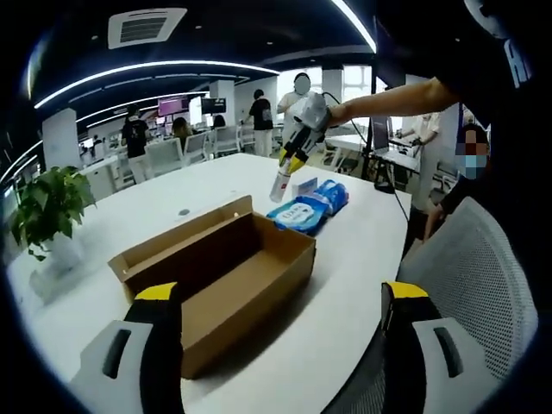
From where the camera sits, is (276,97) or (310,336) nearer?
(310,336)

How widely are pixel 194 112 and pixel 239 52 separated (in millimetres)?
2975

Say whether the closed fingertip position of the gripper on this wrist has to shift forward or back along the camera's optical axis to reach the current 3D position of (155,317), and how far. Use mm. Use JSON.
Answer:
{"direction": "back", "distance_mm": 70}

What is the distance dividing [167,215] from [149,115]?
672.2 centimetres

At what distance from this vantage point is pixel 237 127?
318.0 cm

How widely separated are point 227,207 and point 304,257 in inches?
10.31

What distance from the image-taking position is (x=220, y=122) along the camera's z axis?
118.71 inches

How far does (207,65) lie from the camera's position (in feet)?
12.28

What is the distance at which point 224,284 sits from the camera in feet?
1.00

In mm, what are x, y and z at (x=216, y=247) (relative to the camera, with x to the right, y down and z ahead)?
(-122, 79, 313)

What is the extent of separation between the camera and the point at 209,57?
320.6 cm

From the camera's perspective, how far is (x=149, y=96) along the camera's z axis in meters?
4.22

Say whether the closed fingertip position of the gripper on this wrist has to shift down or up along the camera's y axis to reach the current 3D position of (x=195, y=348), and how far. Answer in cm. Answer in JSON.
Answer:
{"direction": "down", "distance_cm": 10.0}

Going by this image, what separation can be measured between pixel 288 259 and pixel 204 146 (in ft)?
9.04

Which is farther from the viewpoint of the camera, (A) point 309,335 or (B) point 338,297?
(B) point 338,297

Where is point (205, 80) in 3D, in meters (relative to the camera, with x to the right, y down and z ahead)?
(-2.737, -4.414, 4.960)

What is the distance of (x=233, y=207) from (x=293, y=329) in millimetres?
303

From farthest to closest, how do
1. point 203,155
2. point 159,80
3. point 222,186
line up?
point 159,80 → point 203,155 → point 222,186

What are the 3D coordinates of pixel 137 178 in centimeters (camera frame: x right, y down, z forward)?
(-215.5, -38.4, 205.8)

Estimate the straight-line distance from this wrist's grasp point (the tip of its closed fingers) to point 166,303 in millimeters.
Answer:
80

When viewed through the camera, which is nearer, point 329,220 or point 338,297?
point 338,297

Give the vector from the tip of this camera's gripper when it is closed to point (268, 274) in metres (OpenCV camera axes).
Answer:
(-0.024, 0.083, 0.207)

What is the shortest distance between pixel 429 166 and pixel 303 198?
135.49 inches

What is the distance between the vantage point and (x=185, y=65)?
3366 millimetres

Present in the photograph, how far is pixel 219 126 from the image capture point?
3.03 m

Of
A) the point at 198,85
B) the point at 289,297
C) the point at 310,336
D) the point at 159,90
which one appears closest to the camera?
the point at 310,336

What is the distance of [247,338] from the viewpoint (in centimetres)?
20.9
